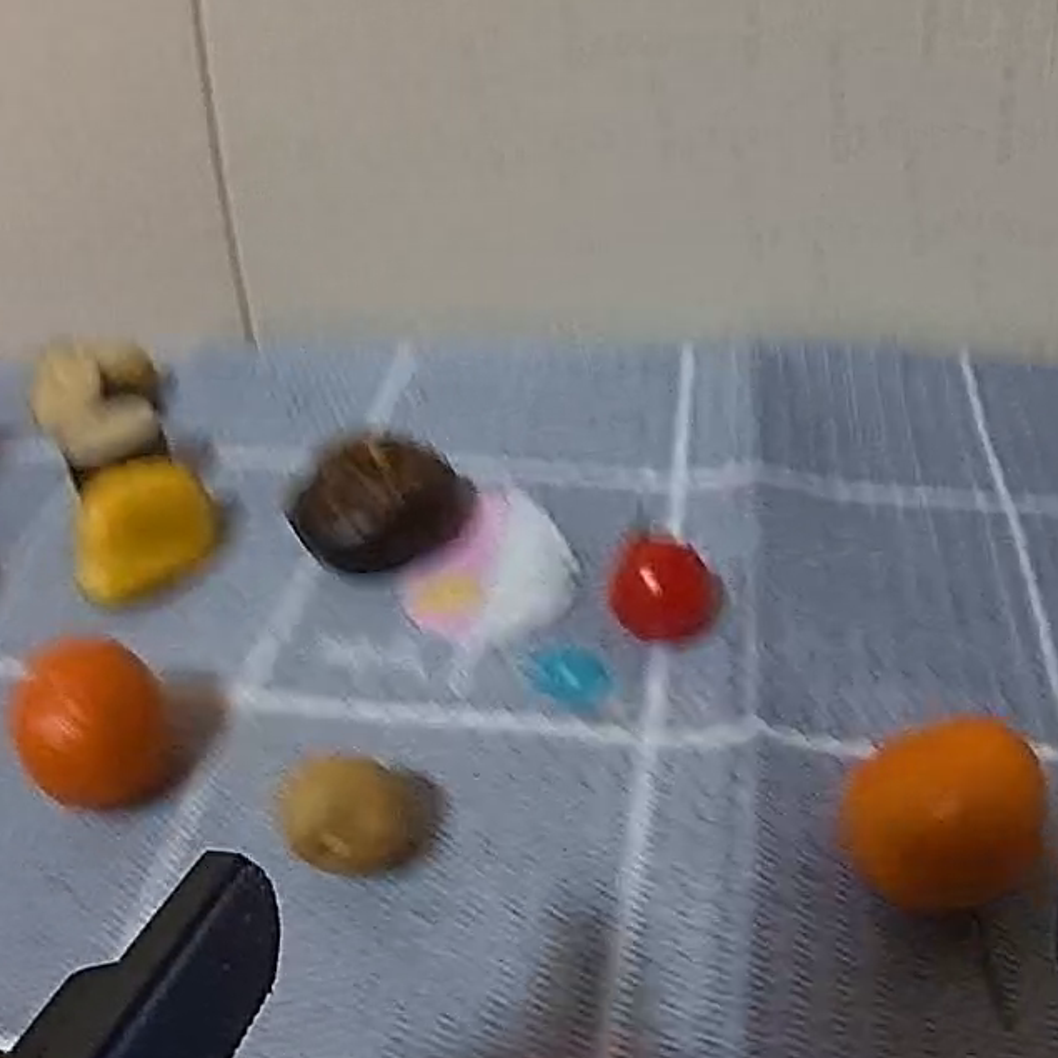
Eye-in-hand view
Width of the red cherry tomato greater than 1 cm? Answer yes or no.

yes

Next: the small tan fruit or the red cherry tomato, which is closer to the camera?

the small tan fruit

